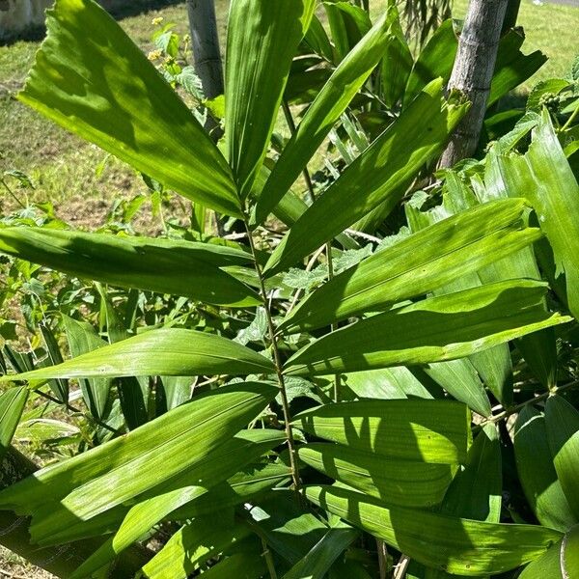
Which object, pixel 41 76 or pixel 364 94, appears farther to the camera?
pixel 364 94

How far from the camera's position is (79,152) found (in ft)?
11.6

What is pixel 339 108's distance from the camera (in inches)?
26.7

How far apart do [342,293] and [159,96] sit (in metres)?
0.28

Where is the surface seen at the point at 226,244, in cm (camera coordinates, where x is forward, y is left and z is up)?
(122, 12, 8)

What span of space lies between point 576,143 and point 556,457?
48cm

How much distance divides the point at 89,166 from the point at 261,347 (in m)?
2.37

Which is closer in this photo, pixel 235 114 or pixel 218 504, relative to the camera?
pixel 235 114

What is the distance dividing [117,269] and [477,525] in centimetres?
50

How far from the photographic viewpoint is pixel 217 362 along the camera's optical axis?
2.31 ft

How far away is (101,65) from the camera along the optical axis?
22.5 inches

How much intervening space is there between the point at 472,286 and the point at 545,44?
17.0 ft

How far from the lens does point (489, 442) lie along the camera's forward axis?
0.87m

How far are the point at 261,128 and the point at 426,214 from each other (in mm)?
392

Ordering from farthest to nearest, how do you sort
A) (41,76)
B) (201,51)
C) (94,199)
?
(94,199)
(201,51)
(41,76)

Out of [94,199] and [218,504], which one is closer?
[218,504]

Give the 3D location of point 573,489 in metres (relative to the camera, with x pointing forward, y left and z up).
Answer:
(0.76, -0.33, -0.23)

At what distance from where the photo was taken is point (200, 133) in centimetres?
63

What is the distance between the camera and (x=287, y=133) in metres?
3.45

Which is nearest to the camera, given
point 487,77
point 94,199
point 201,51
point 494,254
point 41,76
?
point 41,76

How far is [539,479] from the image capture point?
82cm

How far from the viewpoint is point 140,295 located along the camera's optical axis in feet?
4.50

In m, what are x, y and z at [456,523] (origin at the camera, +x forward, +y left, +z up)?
(0.77, -0.20, -0.27)
